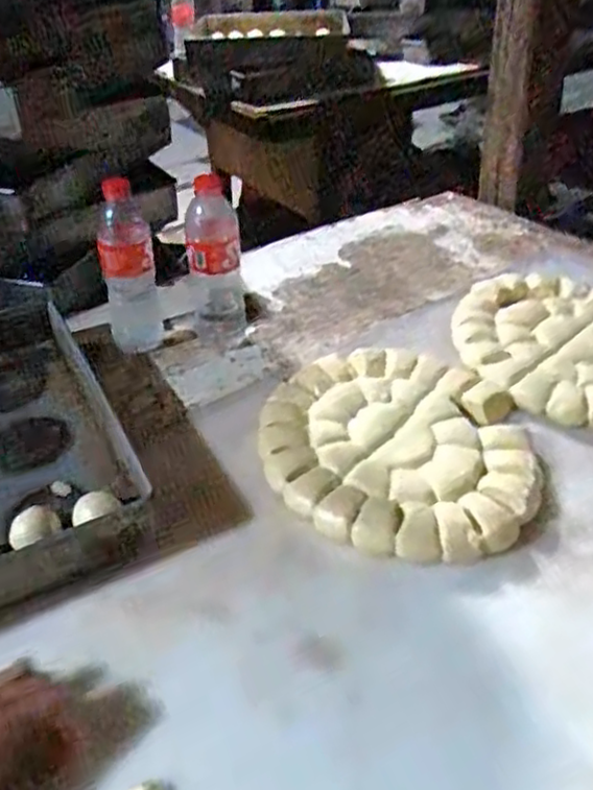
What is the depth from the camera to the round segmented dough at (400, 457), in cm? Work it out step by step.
Edges: (260, 456), (538, 457)
True size parallel to the image plane ≈ 29.1 cm
Apparent size = √((538 − 260)² + (457 − 456)²) = 278 px
Focal length ≈ 710 px
Distance = focal length × true size / apparent size = 710 × 29.1 / 278 = 74.3 cm
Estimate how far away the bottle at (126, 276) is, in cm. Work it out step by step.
Edges: (115, 177), (139, 353)
True size parallel to the image plane ≈ 22.3 cm
Apparent size = √((139 − 115)² + (353 − 177)²) = 178 px
Distance = focal length × true size / apparent size = 710 × 22.3 / 178 = 88.9 cm
